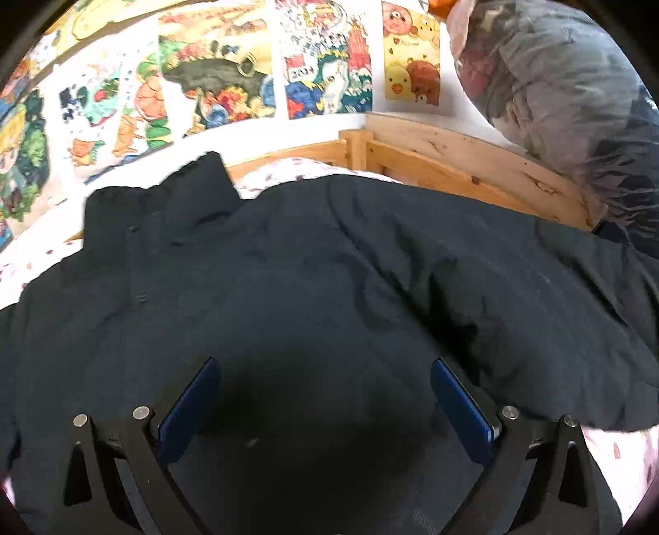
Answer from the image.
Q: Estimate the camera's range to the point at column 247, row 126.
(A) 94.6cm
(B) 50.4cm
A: B
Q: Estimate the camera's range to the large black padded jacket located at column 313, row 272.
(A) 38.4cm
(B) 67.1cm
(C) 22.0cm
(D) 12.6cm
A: C
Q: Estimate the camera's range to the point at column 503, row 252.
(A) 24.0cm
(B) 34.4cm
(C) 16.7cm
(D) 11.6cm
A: C
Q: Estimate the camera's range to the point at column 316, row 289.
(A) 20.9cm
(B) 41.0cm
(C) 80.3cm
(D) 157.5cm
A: A
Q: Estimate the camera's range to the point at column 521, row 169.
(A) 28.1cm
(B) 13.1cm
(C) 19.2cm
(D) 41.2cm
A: A
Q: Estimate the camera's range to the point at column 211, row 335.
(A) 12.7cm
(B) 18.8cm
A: B
